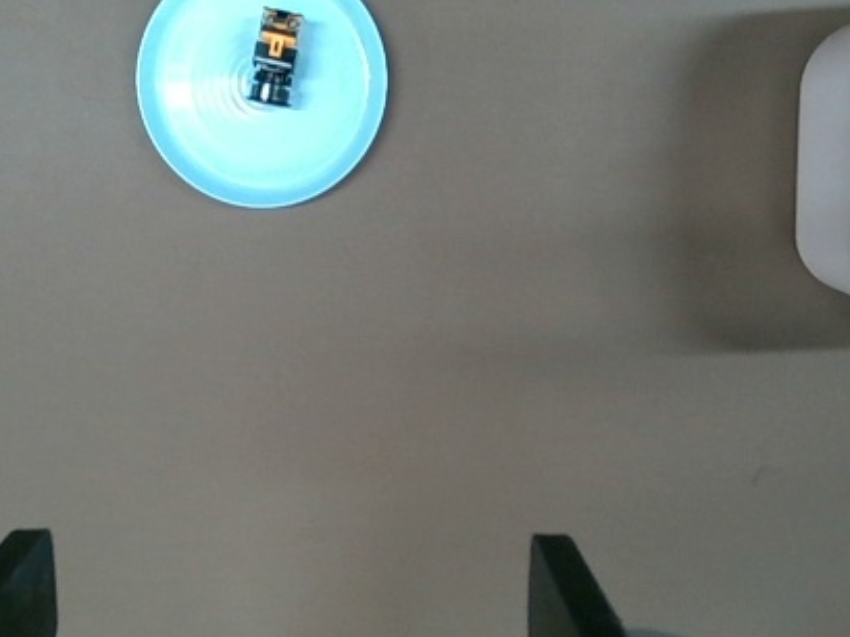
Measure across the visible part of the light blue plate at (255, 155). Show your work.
Real size ≈ 18.3 cm
Edges: (138, 80), (386, 80)
Size in the image = 386 - 138 = 248 px
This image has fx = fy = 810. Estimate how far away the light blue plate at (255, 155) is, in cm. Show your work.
Distance from the camera = focal length × real size / size in the image = 810 × 18.3 / 248 = 59.8 cm
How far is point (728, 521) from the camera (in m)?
0.655
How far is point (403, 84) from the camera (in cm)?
60.8
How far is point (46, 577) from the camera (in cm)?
14.8
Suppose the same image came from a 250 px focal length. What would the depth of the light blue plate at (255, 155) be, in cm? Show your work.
Distance from the camera = focal length × real size / size in the image = 250 × 18.3 / 248 = 18.4 cm
